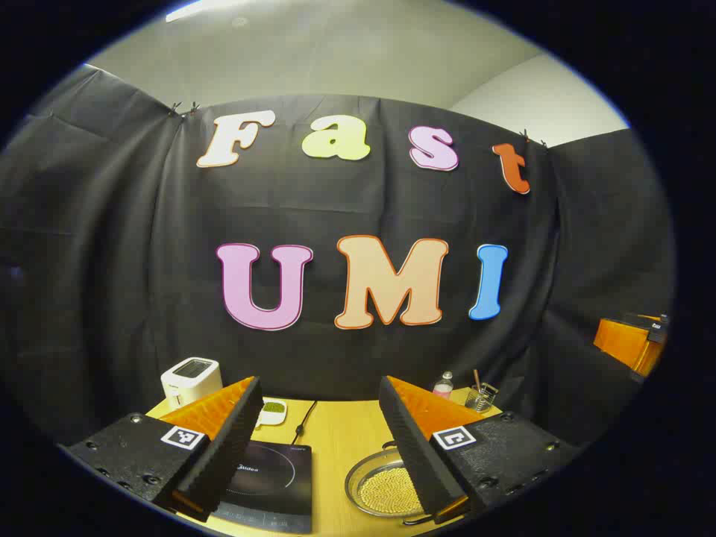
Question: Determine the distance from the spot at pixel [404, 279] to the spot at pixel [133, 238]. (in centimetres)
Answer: 91.3 cm

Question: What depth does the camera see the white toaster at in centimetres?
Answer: 45.0 cm

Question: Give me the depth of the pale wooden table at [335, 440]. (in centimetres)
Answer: 48.2 cm

